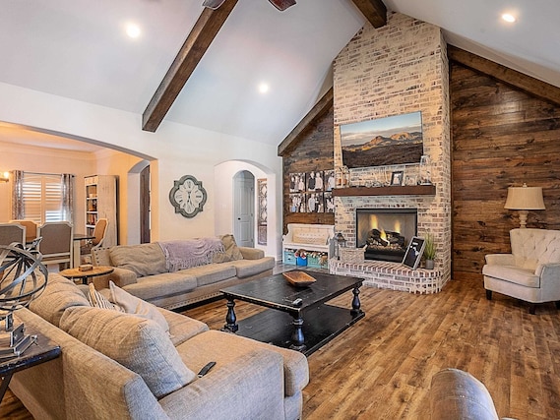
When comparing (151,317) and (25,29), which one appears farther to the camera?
(25,29)

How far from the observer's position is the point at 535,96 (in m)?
4.90

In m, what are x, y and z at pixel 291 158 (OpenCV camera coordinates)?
(0.29, -1.22, 7.82)

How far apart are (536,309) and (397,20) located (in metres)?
4.83

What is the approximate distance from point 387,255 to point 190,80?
4.26 metres

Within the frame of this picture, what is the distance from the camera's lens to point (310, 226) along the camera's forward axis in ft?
23.6

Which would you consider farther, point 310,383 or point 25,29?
point 25,29

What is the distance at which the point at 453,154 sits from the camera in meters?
5.67

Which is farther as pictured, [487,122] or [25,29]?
[487,122]

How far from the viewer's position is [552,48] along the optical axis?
3.59m

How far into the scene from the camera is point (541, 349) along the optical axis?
286 cm

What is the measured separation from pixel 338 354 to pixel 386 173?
3665 mm

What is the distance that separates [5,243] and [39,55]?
8.41 ft

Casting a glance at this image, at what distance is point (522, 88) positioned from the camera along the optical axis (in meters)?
4.85

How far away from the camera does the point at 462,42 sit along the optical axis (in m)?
5.07

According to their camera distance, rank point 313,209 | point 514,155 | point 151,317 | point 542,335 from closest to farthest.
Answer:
1. point 151,317
2. point 542,335
3. point 514,155
4. point 313,209

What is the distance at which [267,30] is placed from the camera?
16.0ft

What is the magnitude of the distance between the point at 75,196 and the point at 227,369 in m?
8.29

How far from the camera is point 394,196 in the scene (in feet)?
18.2

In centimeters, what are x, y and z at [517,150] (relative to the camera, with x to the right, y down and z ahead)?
(378, -96, 512)

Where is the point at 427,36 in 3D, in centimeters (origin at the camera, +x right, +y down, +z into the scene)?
(235, -275, 515)

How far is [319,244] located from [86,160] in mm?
6158

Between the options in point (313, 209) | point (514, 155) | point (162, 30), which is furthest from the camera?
point (313, 209)
